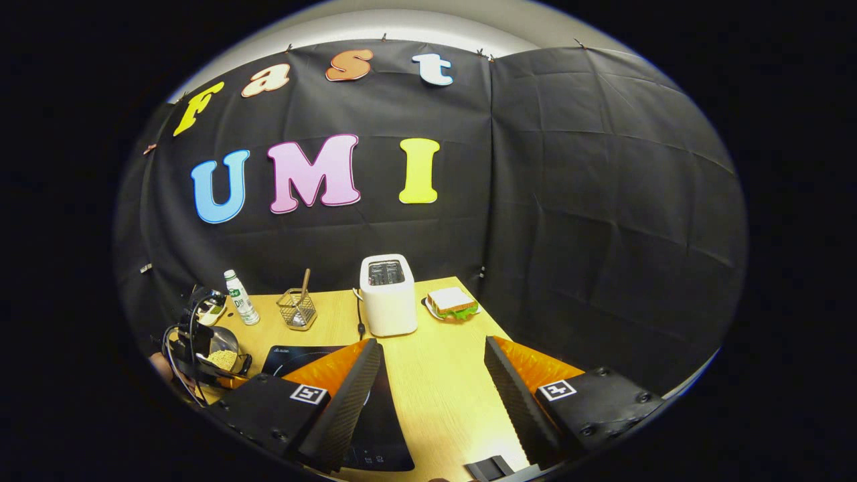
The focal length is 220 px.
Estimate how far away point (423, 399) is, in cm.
31.6
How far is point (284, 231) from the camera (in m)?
0.75
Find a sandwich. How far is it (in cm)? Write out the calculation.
Location: (453, 305)
Endpoints: (431, 304), (477, 302)
Span in pixels = √((477 - 431)² + (304 - 302)²) = 46 px
Real span ≈ 12.9 cm
Distance = focal length × real span / span in pixels = 220 × 12.9 / 46 = 61.7 cm
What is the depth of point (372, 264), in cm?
61.7
